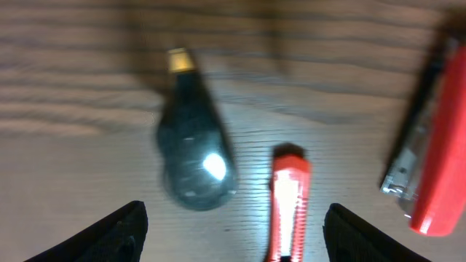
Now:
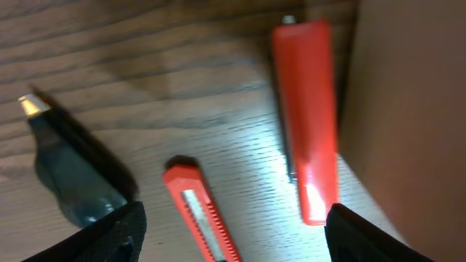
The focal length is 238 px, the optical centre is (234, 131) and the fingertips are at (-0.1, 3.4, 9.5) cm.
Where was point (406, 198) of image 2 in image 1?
out of view
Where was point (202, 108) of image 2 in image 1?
[335, 104]
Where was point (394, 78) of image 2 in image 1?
out of view
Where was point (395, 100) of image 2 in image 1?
out of view
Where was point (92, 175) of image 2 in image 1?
[215, 148]
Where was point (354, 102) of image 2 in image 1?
out of view
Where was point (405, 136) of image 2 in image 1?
out of view
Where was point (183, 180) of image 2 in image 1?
[294, 170]
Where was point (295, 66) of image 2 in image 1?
out of view
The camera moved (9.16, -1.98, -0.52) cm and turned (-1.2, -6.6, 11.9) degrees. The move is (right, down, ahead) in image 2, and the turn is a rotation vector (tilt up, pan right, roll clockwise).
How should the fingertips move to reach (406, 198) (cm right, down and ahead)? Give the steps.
In image 1: out of view, so can't triangulate
Depth by eye ≈ 8.8 cm
Right of the camera = (x - centre x) * depth / focal length = (406 - 234) * 8.8 / 238 = 6.4 cm
Down from the camera = (y - centre y) * depth / focal length = (198 - 131) * 8.8 / 238 = 2.5 cm
Offset = (right, down, depth) - fingertips = (6.4, 2.5, 8.8) - (-0.1, 3.4, 9.5) = (6.5, -0.9, -0.7) cm
Between the fingers? no
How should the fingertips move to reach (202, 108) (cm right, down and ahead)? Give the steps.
In image 1: (335, 104)
Lens distortion: small
Corrected for the turn = (335, 104) rotated by (1.2, 6.6, -11.9) degrees = (360, 73)
Shift in x = 360 - 202 = 158 px
Pixels from centre = 360 - 234 = 126 px
Depth = (focal length * move right - pixels from centre * move ahead) / shift = (238 * 9.16 - 126 * (-0.52)) / 158 = (2180.08 - (-65.52)) / 158 = 2245.6 / 158 = 14.2 cm
Right of the camera = (x - centre x) * depth / focal length = (202 - 234) * 14.2 / 238 = -1.9 cm
Down from the camera = (y - centre y) * depth / focal length = (108 - 131) * 14.2 / 238 = -1.4 cm
Offset = (right, down, depth) - fingertips = (-1.9, -1.4, 14.2) - (-0.1, 3.4, 9.5) = (-1.8, -4.8, 4.7) cm
Between the fingers? no
